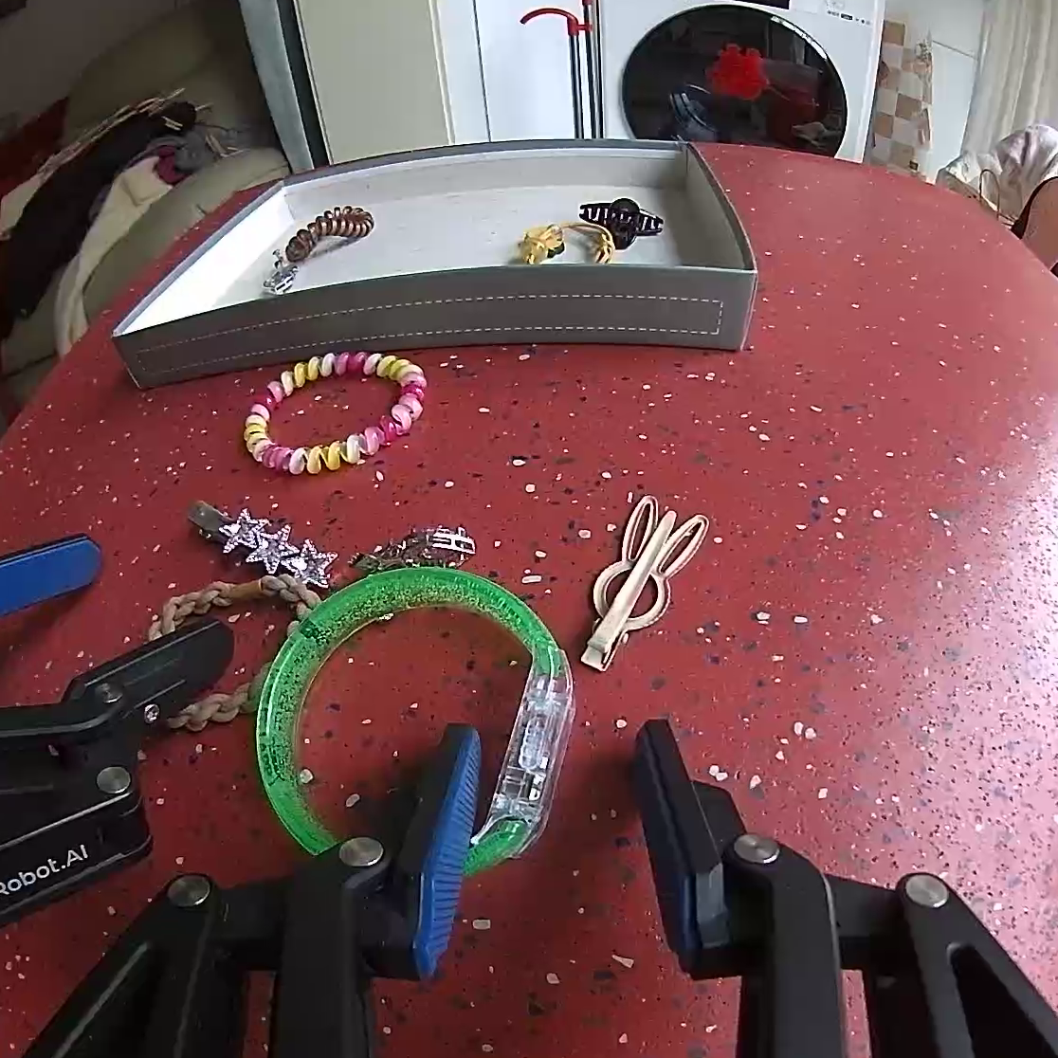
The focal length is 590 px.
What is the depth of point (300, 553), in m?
0.159
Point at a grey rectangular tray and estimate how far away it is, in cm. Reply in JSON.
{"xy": [436, 314], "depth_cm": 20.2}
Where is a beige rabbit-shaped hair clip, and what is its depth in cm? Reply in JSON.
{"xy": [645, 579], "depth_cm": 15.1}
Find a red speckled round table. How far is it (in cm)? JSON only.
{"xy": [948, 518], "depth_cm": 16.0}
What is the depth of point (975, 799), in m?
0.113
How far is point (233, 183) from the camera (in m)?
0.736
